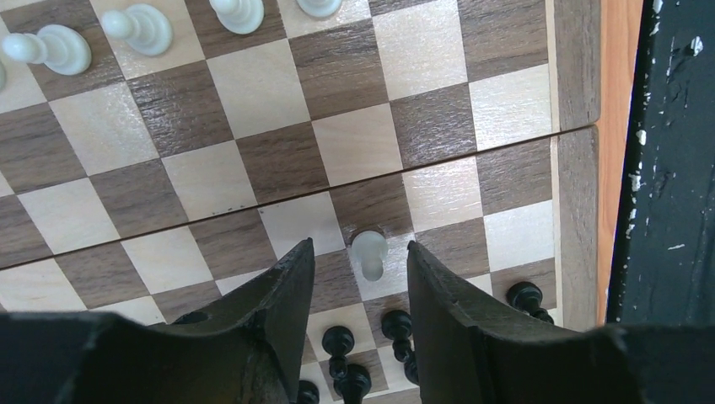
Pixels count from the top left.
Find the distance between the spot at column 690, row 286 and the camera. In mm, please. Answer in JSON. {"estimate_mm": 210}
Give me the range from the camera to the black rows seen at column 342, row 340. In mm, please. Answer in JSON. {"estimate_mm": 174}
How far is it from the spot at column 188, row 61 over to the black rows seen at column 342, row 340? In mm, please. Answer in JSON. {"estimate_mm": 135}
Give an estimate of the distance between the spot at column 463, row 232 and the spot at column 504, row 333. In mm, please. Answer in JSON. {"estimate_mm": 103}
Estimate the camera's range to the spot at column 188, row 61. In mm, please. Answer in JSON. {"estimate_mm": 130}
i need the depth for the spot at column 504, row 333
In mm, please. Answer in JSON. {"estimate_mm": 60}
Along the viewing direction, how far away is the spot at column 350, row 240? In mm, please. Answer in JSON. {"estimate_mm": 160}
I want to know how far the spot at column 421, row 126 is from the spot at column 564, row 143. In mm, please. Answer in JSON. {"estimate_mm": 60}
